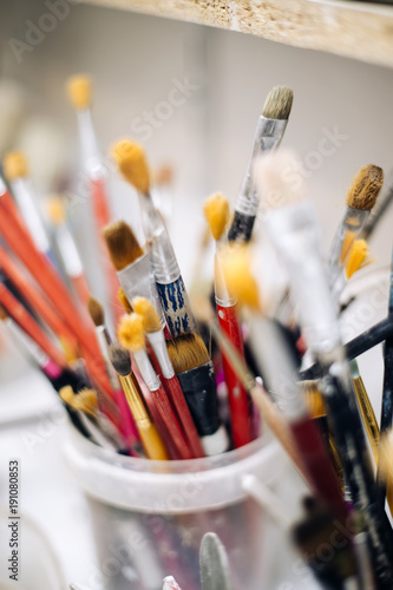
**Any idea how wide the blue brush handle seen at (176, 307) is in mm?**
13

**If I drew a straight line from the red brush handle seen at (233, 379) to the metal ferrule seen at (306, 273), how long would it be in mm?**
122

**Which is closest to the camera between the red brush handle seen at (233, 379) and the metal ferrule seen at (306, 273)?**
metal ferrule

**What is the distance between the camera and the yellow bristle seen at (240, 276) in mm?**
372

